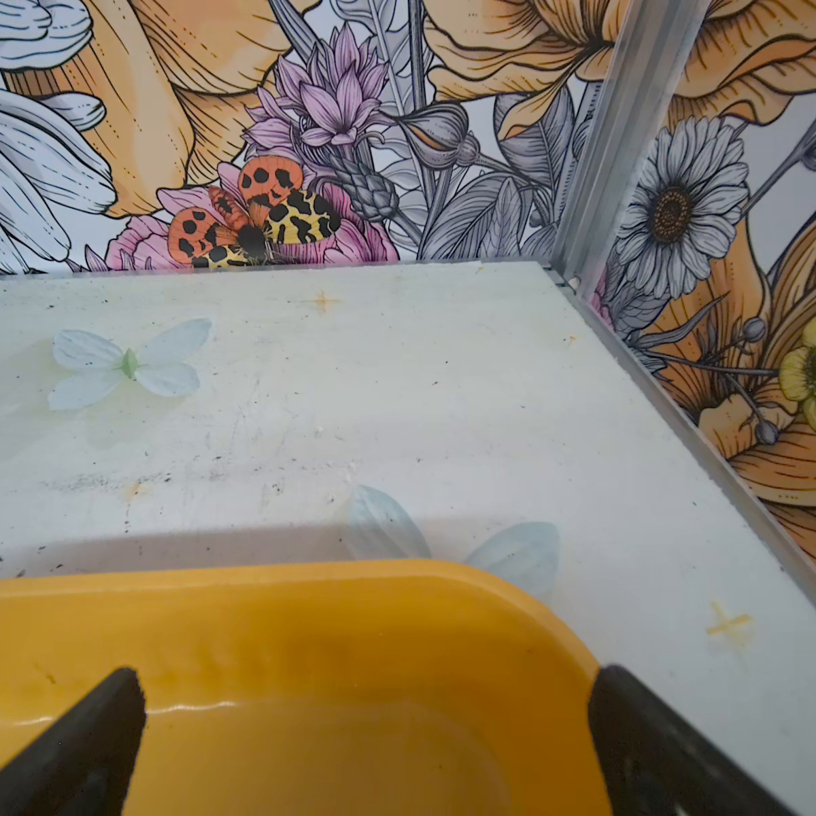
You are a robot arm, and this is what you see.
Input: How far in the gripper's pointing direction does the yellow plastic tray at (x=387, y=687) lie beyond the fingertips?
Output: 48 mm
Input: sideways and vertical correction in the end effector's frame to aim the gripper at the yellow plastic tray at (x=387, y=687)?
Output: 8 mm right, 65 mm down
